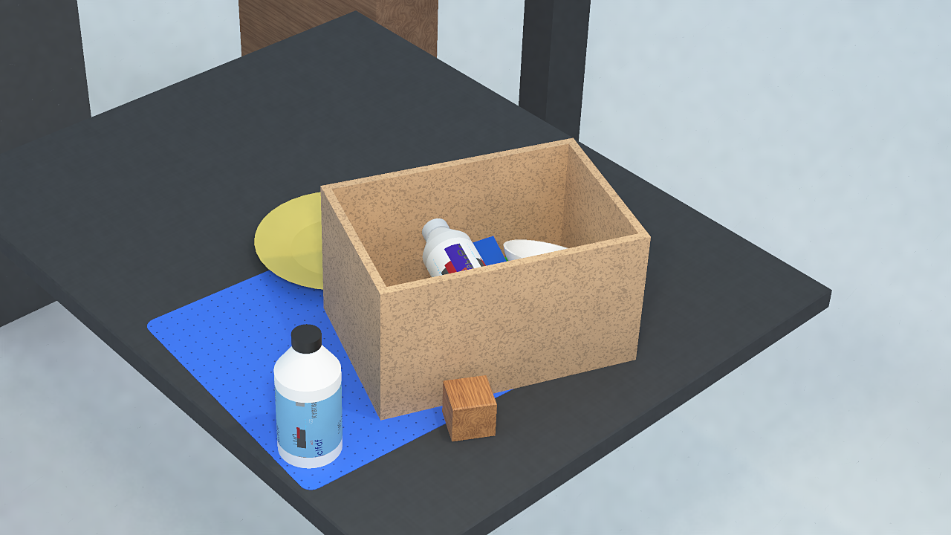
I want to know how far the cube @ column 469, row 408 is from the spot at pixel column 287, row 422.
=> 0.19m
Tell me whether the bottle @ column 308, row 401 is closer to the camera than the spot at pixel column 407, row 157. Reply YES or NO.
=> YES
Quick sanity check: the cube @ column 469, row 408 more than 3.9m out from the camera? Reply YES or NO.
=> NO
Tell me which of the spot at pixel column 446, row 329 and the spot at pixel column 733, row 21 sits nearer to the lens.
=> the spot at pixel column 446, row 329
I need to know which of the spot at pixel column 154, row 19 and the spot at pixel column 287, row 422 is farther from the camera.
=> the spot at pixel column 154, row 19
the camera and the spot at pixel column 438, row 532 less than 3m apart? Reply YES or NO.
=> YES
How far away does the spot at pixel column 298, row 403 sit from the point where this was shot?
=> 1.67m
